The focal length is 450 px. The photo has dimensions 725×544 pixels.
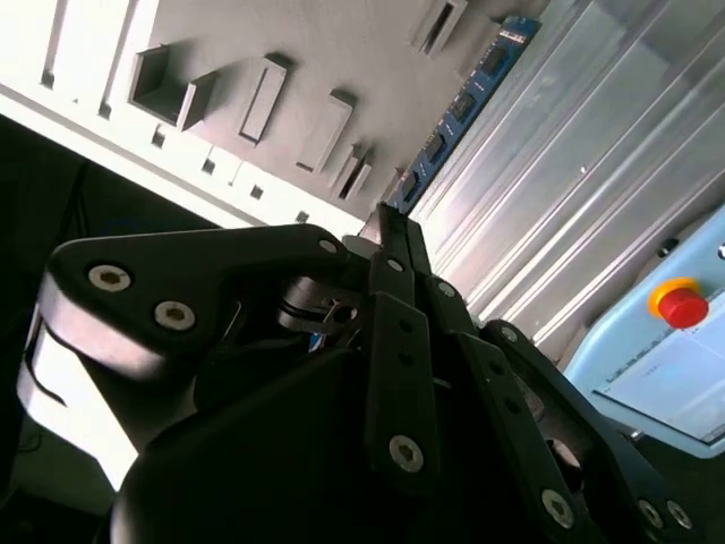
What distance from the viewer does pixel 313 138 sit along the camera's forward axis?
306 mm

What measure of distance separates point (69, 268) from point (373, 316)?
5.6 centimetres

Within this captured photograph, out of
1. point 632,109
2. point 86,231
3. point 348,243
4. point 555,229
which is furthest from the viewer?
point 86,231

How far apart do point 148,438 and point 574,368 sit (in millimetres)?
377

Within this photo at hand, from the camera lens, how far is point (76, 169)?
1.13 metres

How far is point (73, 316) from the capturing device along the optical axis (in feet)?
0.23

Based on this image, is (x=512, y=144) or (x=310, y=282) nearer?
(x=310, y=282)

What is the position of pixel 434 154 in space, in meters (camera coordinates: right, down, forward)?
(0.027, -0.041, 0.163)

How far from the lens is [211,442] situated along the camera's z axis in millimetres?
61

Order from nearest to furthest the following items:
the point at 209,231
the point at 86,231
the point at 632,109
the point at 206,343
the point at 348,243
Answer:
the point at 206,343
the point at 209,231
the point at 348,243
the point at 632,109
the point at 86,231

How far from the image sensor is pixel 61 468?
1684 millimetres

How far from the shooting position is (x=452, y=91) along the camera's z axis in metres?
0.29

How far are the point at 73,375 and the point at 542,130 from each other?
1.035 feet

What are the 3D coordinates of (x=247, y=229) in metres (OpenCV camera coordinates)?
(-0.027, -0.009, 0.106)

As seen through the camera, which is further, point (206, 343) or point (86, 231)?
point (86, 231)

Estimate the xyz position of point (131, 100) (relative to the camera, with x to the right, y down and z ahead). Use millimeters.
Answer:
(-139, -102, 269)

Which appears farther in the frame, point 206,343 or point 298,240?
point 298,240

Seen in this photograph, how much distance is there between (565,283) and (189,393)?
0.36m

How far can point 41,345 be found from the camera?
78mm

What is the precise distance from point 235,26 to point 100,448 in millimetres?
275

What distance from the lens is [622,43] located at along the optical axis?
28.1cm

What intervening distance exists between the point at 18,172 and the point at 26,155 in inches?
2.33

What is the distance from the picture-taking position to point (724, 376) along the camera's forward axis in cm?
38.7
